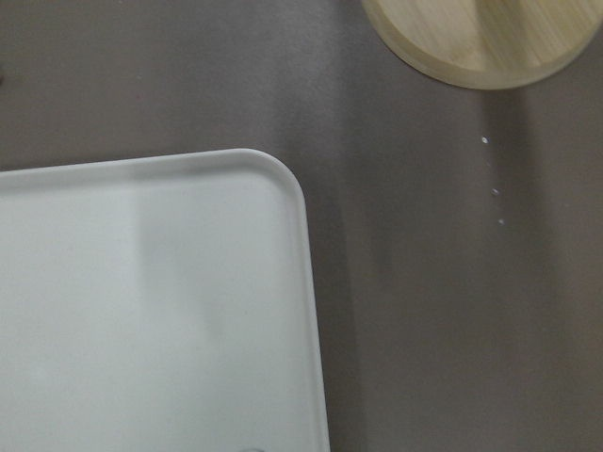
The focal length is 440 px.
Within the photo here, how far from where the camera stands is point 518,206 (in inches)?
9.45

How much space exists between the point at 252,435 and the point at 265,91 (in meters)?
0.190

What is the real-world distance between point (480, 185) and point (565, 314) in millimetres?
81

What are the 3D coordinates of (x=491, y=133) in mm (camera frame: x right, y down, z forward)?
(107, -52, 247)

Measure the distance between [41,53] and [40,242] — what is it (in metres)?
0.117

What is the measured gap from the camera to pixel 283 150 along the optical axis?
9.83 inches

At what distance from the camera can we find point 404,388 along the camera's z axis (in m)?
0.228

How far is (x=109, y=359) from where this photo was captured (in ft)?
0.772

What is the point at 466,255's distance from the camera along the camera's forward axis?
237mm

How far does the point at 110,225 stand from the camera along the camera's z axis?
0.247m

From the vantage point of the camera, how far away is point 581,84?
25.0cm

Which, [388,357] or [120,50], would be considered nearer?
[388,357]

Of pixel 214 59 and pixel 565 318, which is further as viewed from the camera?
pixel 214 59

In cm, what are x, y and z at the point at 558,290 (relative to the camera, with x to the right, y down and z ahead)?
(13.7, 3.5, 23.3)

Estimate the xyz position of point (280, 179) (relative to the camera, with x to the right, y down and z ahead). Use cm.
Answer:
(-1.3, -2.6, 24.6)

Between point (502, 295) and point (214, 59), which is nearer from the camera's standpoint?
point (502, 295)

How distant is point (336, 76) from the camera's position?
0.837 ft

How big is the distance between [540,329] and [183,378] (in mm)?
191

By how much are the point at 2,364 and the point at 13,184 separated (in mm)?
101

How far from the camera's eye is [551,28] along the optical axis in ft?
0.800

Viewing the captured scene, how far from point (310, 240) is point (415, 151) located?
0.256ft
